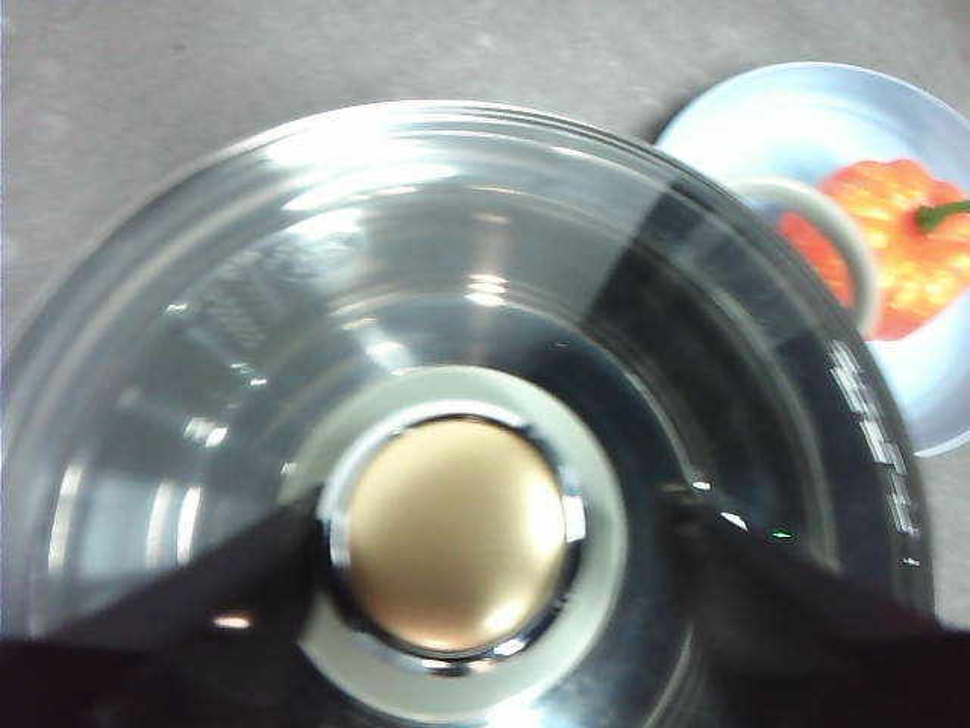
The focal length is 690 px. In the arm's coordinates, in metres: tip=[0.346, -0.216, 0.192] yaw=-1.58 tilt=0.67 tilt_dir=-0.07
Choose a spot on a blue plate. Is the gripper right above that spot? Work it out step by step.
Blue plate: at (793, 120)
Going straight down, the gripper lands at: (496, 504)
Gap right in the image ≈ 0.165 m
Gap up in the image ≈ 0.220 m
Image right, in the arm's axes = (cos(yaw), sin(yaw)) = (cos(-1.58), sin(-1.58)) = (-0.009, -1.000)
Image up, in the arm's axes = (-sin(yaw), cos(yaw)) = (1.000, -0.009)
Move = gap right × image right + gap up × image up = 0.165 × (-0.009, -1.000) + 0.220 × (1.000, -0.009) = (0.219, -0.167) m
New position = tip + move = (0.346, -0.216) + (0.219, -0.167) = (0.565, -0.383) m
Distance to move = √(0.219² + (-0.167)²) = 0.275 m
Lined up (within 0.02 m)? 0.275 ≥ 0.02, so no
